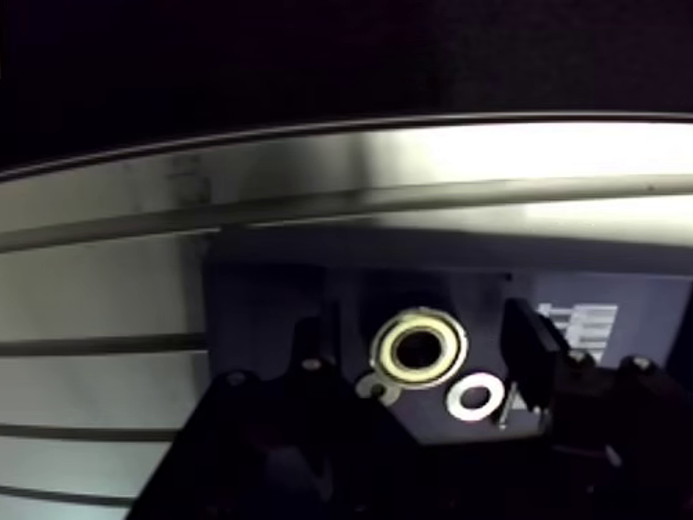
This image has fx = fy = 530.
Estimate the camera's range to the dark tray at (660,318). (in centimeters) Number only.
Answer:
19
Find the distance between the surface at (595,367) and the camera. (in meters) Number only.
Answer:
0.13
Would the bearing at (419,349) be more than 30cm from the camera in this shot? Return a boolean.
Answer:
False
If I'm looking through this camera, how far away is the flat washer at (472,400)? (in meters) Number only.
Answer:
0.20
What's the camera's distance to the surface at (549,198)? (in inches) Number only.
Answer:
7
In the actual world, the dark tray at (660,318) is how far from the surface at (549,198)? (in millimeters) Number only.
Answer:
76
